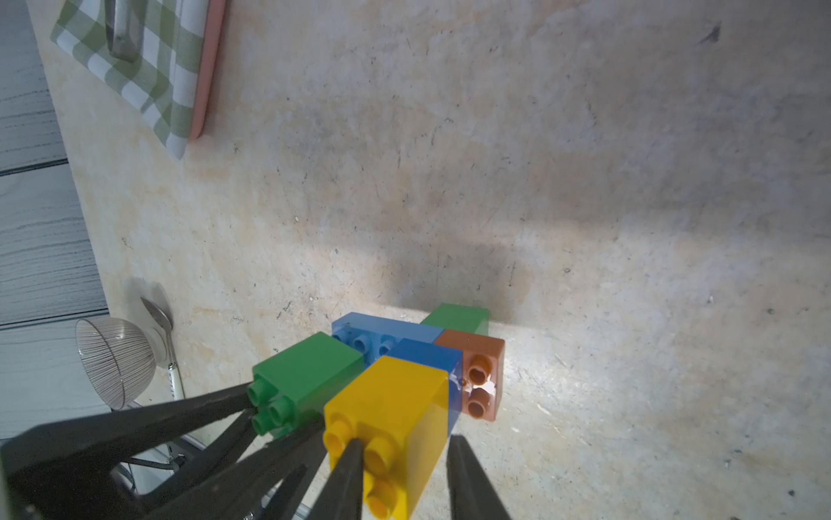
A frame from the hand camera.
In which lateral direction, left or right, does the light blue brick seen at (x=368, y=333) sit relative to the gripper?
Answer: Left.
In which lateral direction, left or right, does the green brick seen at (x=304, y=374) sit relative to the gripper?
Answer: Left.
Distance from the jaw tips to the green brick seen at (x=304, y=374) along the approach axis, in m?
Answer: 0.025 meters.
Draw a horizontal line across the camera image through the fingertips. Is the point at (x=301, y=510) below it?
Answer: Yes.
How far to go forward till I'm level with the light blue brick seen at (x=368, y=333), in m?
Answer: 0.053 meters.
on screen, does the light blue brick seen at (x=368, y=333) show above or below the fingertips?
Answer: Above.
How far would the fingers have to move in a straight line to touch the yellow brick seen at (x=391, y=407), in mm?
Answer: 14 millimeters.
